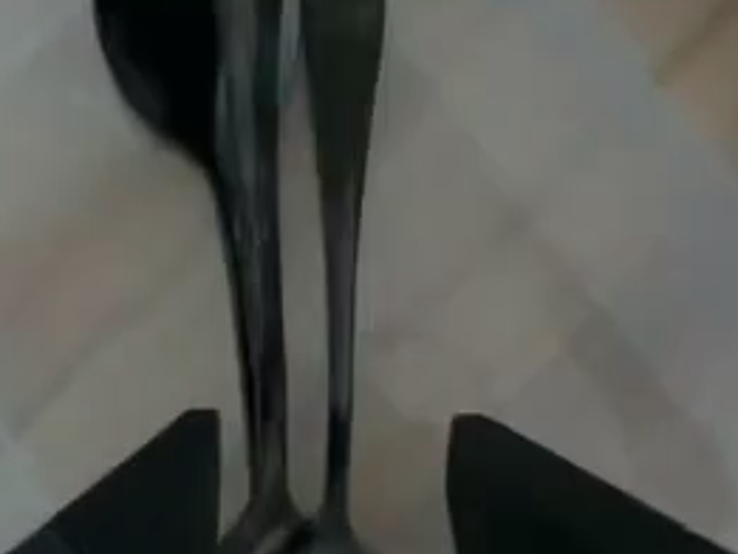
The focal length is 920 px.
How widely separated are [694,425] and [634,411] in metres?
0.01

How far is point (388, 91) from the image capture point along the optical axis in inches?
7.78

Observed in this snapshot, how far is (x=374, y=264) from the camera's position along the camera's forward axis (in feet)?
0.63

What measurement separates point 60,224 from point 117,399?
3.9cm

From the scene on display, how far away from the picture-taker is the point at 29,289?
187mm

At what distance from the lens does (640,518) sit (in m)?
0.08

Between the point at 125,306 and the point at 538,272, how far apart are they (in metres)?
0.09

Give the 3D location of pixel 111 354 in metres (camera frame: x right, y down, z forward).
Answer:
(-0.054, 0.016, 0.185)

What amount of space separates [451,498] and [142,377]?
3.80 inches

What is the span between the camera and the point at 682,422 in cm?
18.7

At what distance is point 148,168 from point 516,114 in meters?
0.08

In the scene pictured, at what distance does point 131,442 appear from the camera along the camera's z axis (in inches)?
7.16

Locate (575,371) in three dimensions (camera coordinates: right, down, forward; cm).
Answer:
(4.0, 1.9, 18.8)

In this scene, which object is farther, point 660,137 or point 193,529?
point 660,137

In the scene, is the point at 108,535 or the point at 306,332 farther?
the point at 306,332

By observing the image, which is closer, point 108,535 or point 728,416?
point 108,535

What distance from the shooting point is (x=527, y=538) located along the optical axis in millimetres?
84

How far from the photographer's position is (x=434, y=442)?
18.4 centimetres

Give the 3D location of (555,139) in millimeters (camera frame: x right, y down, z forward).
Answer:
(38, -28, 197)

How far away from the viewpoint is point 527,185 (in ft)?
0.64

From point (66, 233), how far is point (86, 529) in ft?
0.42
